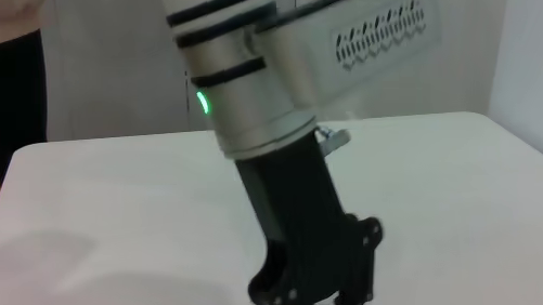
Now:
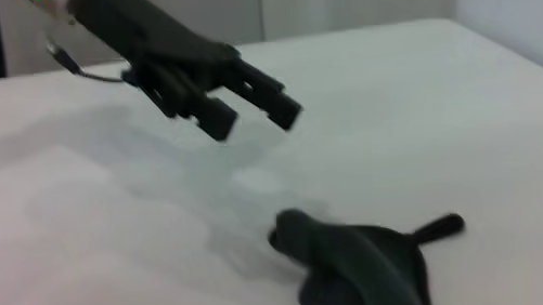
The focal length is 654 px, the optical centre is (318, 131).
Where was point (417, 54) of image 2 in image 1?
[450, 150]
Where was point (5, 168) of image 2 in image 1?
[42, 237]
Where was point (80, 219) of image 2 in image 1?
[110, 298]
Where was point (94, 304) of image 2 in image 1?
out of view
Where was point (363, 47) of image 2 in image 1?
[396, 137]
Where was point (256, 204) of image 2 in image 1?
hidden
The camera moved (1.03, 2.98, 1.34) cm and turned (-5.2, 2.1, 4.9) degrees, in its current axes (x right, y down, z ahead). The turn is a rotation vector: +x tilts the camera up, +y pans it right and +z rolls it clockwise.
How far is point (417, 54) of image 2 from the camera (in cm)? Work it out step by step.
In image 1: (450, 150)
Lens distortion: small
With the camera's turn undone = (450, 150) rotated by (5.2, -2.1, -4.9) degrees = (424, 80)
Shift in y = 80 - 54 = 26 px
Pixels from centre = 80 - 131 = -51 px
Depth = (focal length × move down - pixels from centre × move ahead) / shift = (654 × 2.98 - (-51) × 1.34) / 26 = (1948.92 - (-68.34)) / 26 = 2017.26 / 26 = 77.6 cm
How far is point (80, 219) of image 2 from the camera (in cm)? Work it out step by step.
In image 1: (110, 298)
Lens distortion: small
With the camera's turn undone = (110, 298) rotated by (5.2, -2.1, -4.9) degrees = (100, 256)
Shift in y = 256 - 219 = 37 px
Pixels from centre = 256 - 131 = 125 px
Depth = (focal length × move down - pixels from centre × move ahead) / shift = (654 × 2.98 - 125 × 1.34) / 37 = (1948.92 - 167.5) / 37 = 1781.42 / 37 = 48.1 cm
